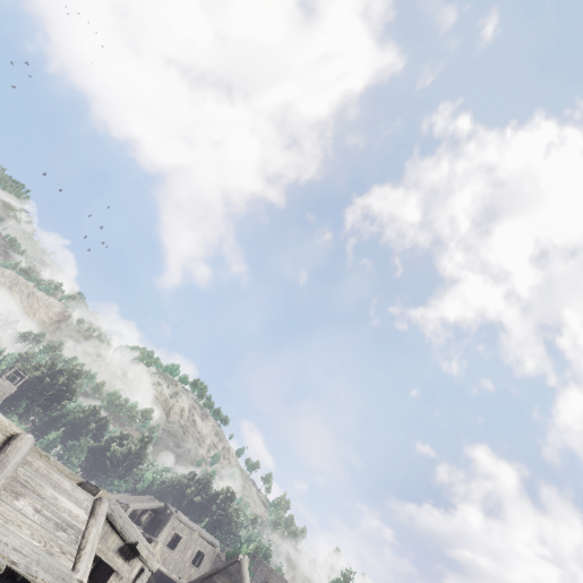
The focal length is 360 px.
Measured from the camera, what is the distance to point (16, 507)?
7416 millimetres

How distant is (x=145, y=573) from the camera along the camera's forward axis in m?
9.64

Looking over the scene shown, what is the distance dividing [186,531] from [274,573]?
25.1 m

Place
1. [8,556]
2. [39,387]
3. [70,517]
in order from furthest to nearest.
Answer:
[39,387], [70,517], [8,556]

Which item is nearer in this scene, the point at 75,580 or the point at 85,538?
the point at 75,580

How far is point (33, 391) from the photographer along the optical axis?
7462 cm

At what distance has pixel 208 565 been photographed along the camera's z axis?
86.8 ft

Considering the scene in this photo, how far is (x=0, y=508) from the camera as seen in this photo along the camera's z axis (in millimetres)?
7127

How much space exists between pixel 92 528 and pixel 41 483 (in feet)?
5.00

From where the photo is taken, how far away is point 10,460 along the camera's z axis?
7.80 metres

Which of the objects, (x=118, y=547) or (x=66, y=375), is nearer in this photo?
(x=118, y=547)

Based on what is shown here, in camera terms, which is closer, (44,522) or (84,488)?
(44,522)

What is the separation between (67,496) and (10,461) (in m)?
1.71

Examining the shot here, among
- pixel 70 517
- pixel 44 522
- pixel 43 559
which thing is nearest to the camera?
pixel 43 559

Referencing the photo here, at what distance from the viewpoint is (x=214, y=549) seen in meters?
27.1

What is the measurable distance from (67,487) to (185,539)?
2168 centimetres

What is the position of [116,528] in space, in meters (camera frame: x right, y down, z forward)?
(-4.54, 6.21, 9.59)

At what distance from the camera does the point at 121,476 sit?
6175 cm

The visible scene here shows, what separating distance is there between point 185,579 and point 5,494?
2411 cm

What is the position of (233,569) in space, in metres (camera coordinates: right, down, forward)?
(-2.75, 13.66, 17.54)

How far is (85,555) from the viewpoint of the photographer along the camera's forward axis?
769 centimetres

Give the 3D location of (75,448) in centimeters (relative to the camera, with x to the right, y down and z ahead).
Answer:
(-4122, 3046, 7139)

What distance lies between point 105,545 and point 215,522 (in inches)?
3063
